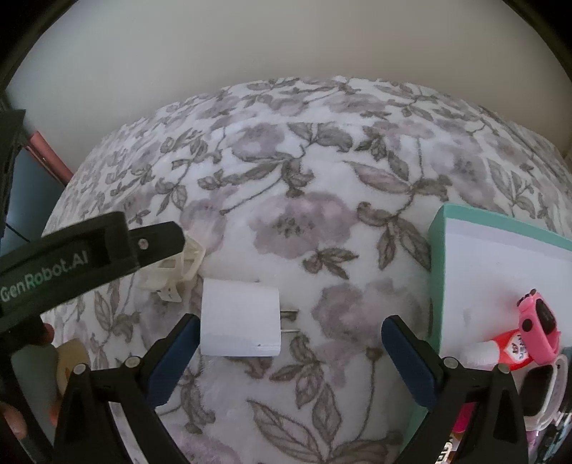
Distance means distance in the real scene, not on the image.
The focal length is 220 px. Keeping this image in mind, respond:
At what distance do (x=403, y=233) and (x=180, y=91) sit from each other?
530mm

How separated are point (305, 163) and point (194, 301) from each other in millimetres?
145

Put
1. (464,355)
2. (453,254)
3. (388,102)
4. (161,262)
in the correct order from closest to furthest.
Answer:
(464,355)
(453,254)
(161,262)
(388,102)

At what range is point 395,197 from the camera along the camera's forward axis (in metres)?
0.151

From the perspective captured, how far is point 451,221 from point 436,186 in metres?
0.047

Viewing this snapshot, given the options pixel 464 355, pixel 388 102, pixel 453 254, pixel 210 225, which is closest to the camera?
pixel 464 355

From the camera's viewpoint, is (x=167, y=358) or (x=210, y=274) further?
(x=210, y=274)

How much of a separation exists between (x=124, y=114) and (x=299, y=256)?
69.6 cm

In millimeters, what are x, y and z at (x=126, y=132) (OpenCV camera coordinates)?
(-412, -299, 377)

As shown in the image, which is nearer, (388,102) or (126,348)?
(126,348)

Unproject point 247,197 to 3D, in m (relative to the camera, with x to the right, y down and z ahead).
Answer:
(-0.036, -0.045, 0.178)

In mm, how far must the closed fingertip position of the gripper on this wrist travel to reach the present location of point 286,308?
6

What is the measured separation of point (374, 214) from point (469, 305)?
0.094 m

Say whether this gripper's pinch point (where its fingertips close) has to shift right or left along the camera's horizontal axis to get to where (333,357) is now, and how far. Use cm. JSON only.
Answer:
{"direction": "right", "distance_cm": 2.4}

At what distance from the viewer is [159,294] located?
151mm

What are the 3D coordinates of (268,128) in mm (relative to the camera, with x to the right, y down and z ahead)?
(-22, -128, 203)

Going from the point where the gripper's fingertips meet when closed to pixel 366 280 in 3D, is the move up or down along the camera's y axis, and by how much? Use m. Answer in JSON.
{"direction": "up", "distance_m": 0.019}

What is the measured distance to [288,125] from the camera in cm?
19.2

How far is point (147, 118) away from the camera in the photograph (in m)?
0.370

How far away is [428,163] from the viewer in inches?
6.13

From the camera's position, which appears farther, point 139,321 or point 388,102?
point 388,102

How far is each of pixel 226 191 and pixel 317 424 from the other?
0.633 feet

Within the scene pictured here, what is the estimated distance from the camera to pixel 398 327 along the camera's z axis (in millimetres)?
89

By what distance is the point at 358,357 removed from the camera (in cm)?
11.3

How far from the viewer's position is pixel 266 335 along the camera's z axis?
0.108 meters

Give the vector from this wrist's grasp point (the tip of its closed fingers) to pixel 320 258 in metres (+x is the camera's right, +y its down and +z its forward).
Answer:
(0.019, -0.032, 0.014)

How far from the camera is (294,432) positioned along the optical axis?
0.099 m
